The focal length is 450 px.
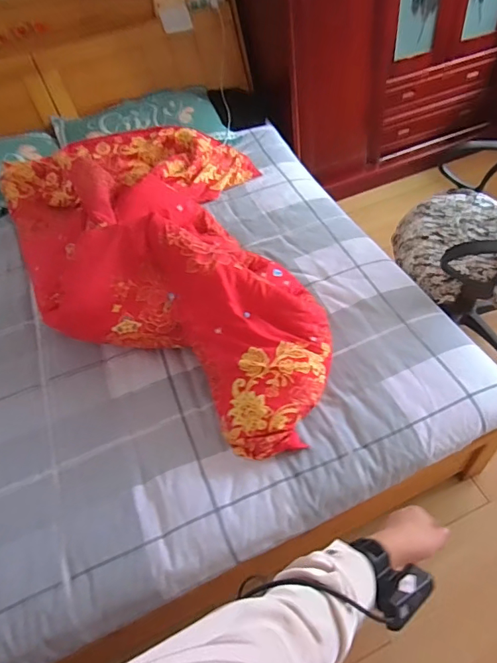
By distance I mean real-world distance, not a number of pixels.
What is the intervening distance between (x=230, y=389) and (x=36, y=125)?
5.751 ft

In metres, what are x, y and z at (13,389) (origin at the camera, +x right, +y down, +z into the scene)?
(-0.612, 0.160, 1.264)

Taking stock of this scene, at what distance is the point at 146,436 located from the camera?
1139mm

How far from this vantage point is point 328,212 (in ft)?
5.265

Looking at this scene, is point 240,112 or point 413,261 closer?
point 413,261

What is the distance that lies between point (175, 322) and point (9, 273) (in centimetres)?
75.1

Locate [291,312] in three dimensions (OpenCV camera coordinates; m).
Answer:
(0.115, -0.044, 1.124)

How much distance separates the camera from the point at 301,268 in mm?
1441

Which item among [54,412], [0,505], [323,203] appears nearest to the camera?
[0,505]

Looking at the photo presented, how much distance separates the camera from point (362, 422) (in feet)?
3.450

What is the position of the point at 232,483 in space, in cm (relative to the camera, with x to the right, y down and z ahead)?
(-2.9, 35.0, 101.8)

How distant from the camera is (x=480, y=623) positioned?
1.155 metres

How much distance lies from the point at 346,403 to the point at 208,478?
0.376 meters

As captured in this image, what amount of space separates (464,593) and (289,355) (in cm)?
87.5

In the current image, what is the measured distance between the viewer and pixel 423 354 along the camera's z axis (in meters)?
1.151

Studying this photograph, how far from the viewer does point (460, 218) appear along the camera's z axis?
1.503 metres

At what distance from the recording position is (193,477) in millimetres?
1046

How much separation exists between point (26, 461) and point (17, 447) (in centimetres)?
5.0

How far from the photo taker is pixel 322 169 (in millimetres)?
2222

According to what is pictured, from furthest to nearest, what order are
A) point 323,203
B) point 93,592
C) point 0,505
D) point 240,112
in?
1. point 240,112
2. point 323,203
3. point 0,505
4. point 93,592

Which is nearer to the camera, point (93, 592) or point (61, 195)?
point (93, 592)

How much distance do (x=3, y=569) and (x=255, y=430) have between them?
588 mm

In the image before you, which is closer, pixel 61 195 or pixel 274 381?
pixel 274 381
